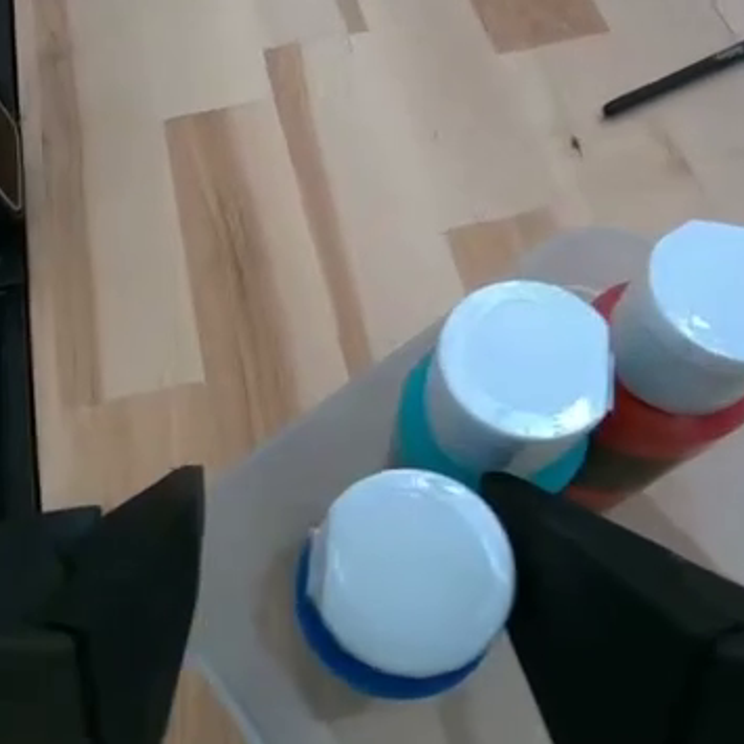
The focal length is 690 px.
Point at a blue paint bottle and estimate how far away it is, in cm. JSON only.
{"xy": [405, 583], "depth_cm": 8.2}
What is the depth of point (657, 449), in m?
0.125
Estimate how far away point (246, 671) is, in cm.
18.1
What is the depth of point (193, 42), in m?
0.276
